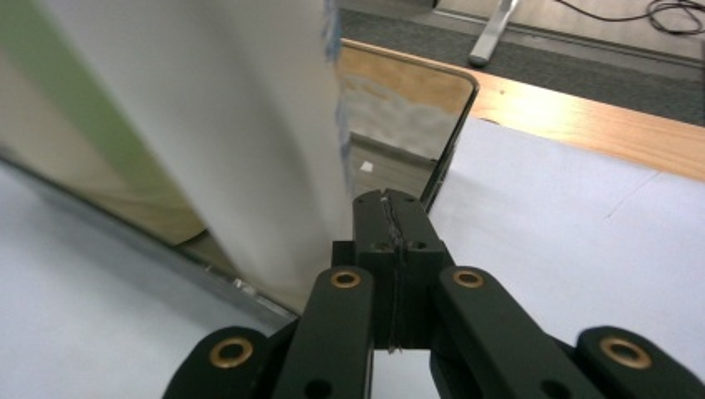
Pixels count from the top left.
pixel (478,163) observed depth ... 255 mm
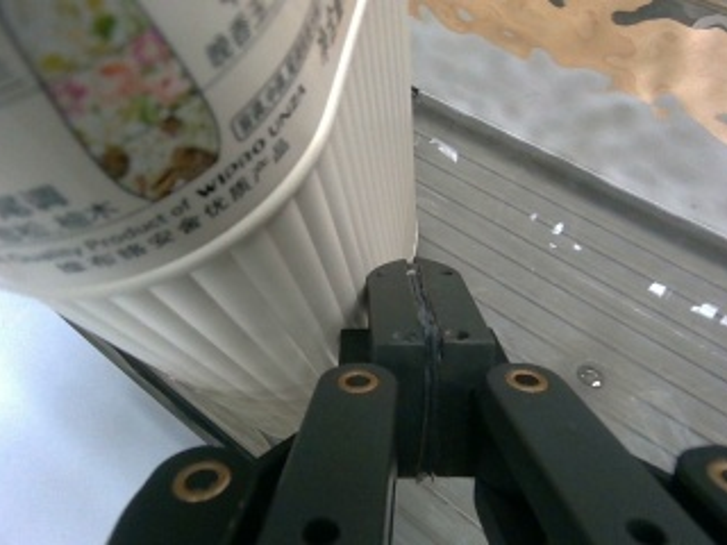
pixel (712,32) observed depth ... 127 mm
